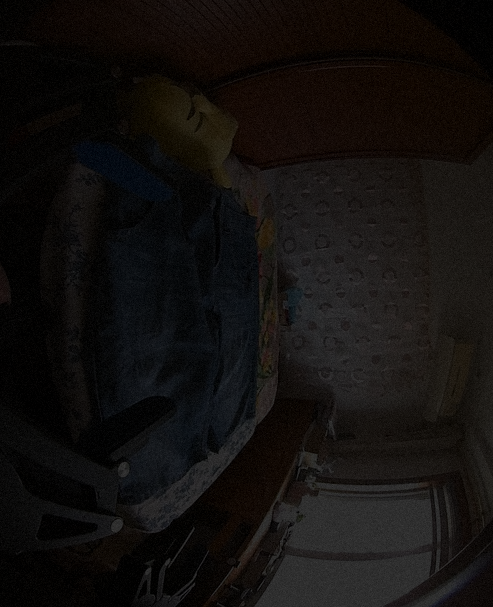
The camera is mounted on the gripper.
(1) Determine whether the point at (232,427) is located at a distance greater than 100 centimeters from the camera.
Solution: no
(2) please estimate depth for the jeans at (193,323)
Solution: roughly 34 centimeters
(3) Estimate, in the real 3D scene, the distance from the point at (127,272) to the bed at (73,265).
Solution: roughly 7 centimeters
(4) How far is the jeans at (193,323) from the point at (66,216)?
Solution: roughly 23 centimeters
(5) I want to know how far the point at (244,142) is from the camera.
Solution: roughly 93 centimeters
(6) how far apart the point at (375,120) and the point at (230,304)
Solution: roughly 96 centimeters
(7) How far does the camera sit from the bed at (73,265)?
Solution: roughly 20 centimeters
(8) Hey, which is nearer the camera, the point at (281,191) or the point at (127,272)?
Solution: the point at (127,272)
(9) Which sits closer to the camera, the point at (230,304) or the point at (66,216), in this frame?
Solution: the point at (66,216)
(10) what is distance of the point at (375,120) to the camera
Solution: roughly 63 centimeters
